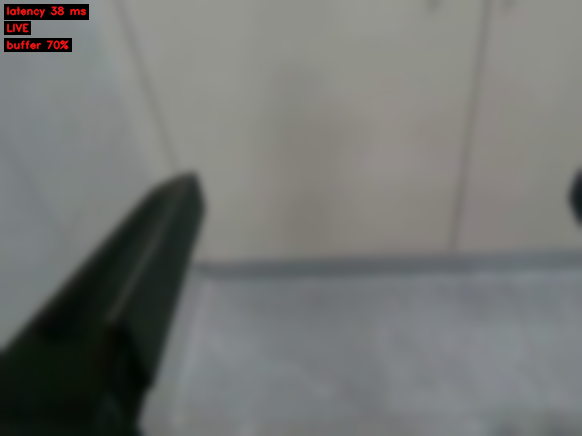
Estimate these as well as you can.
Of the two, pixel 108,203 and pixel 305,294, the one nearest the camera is pixel 108,203.
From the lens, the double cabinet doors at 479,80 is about five hundred sixty-three millimetres away.
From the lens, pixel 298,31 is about five hundred thirty-six millimetres away.
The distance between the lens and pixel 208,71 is five hundred seventy-seven millimetres.
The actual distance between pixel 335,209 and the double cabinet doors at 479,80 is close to two hundred sixty-one millimetres.
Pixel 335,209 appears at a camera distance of seven hundred ten millimetres.
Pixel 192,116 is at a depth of six hundred eighteen millimetres.
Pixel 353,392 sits seven hundred twenty-two millimetres from the camera.
